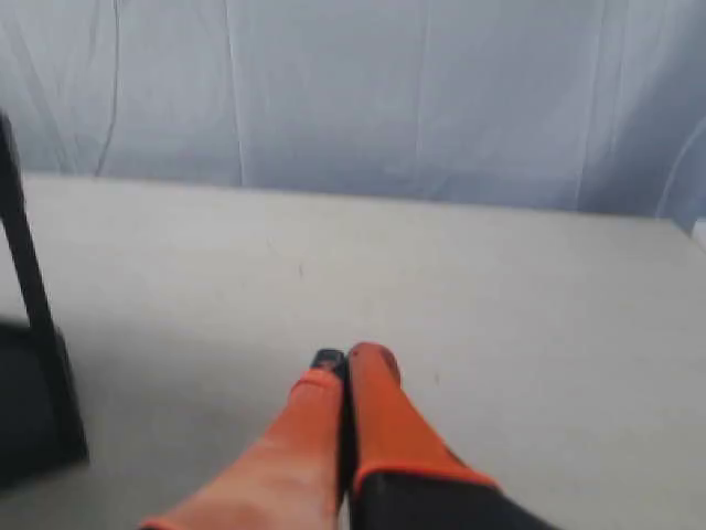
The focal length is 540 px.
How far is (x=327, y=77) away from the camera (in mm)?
711

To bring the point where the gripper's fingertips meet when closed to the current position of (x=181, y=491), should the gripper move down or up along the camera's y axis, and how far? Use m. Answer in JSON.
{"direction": "down", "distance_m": 0.113}

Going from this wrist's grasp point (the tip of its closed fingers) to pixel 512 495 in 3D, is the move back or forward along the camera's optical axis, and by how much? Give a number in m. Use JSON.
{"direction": "forward", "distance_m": 0.208}

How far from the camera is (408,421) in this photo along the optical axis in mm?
86

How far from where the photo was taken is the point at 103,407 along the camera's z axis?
0.376m

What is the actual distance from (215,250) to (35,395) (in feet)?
0.765

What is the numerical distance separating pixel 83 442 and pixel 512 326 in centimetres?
33.7

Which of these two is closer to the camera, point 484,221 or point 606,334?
point 606,334

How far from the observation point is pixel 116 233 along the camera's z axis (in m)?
0.595

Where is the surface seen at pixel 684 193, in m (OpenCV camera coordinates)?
(0.448, -0.068, 0.738)

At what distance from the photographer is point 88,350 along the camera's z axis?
427 millimetres

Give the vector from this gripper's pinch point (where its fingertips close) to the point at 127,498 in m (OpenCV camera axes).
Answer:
(-0.129, 0.115, 0.197)

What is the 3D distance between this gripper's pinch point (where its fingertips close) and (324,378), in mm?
24

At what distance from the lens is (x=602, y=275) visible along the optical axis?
21.67 inches

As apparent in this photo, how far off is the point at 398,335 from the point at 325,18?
0.425 m

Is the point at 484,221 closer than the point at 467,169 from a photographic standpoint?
Yes

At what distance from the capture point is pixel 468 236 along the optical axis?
614 mm

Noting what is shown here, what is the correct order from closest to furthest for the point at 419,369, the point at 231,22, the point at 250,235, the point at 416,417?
the point at 416,417
the point at 419,369
the point at 250,235
the point at 231,22

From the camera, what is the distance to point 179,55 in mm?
726

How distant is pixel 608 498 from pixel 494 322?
0.565ft

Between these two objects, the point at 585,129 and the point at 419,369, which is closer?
the point at 419,369

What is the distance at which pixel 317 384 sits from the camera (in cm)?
9.6

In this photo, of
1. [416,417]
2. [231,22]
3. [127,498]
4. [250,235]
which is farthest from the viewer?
[231,22]

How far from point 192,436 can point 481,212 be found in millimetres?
441

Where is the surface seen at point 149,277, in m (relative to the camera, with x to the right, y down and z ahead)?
(-0.192, 0.032, 0.520)

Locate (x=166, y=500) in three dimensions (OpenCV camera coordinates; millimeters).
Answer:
(-107, 147, 316)

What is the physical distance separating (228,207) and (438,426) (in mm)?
394
